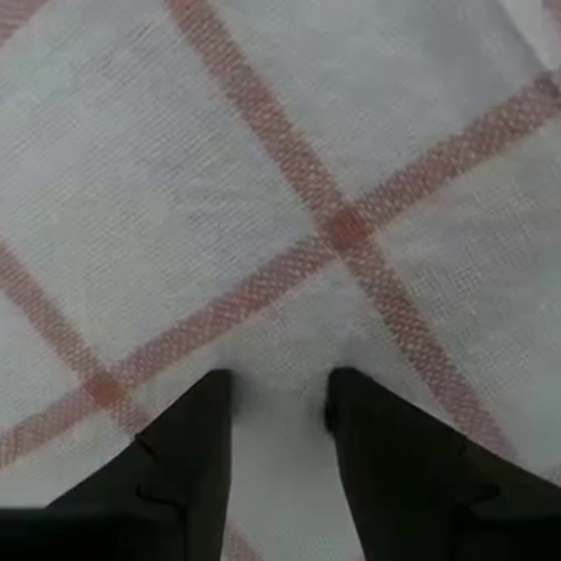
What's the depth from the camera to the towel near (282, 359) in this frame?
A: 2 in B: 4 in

B: 4 in

